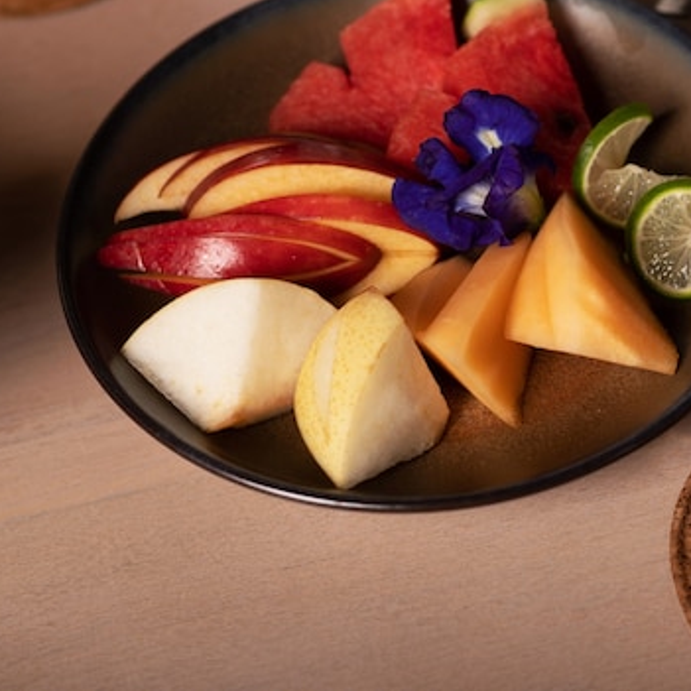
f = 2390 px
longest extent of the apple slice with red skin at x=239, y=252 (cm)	7.8
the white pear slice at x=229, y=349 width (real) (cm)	3.8
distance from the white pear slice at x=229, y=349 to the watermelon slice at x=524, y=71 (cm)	12.9
